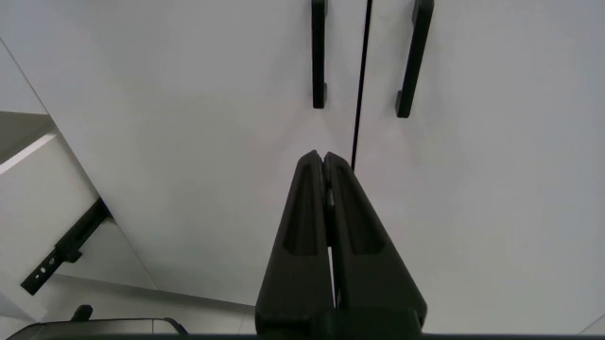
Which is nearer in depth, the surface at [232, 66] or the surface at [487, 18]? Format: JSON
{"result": "surface at [487, 18]"}
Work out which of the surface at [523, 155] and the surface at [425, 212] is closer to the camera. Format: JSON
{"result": "surface at [523, 155]"}
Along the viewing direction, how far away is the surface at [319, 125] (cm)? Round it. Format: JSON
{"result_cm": 34}
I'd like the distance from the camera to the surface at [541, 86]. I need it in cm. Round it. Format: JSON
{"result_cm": 27}
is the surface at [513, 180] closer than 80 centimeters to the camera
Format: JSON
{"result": true}
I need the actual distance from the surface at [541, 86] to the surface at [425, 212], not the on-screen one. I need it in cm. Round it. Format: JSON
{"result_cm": 18}
